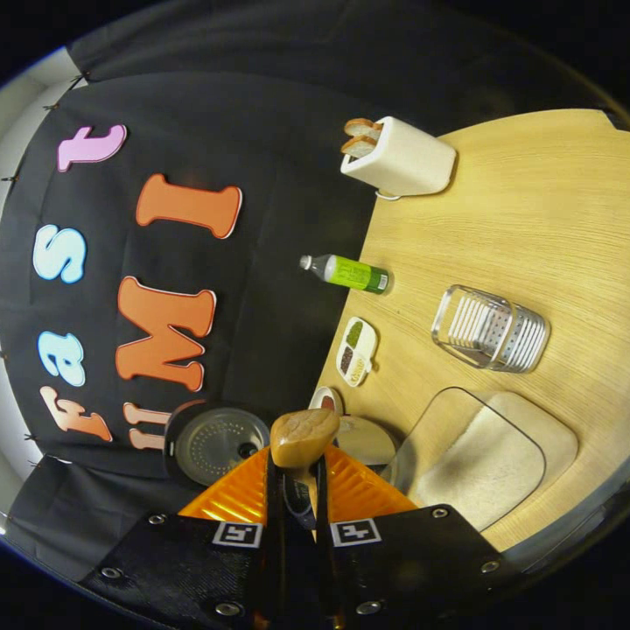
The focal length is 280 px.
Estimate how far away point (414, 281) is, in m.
0.520
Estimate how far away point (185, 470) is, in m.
0.420
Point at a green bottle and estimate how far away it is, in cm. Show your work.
Pixel: (343, 272)
Edges: (300, 261), (389, 283)
Apparent size = √((389 - 300)² + (283 - 261)²) = 92 px
Physical size ≈ 19.7 cm
Distance from the camera = focal length · physical size / apparent size = 280 · 19.7 / 92 = 60.0 cm
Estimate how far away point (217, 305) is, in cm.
79.6
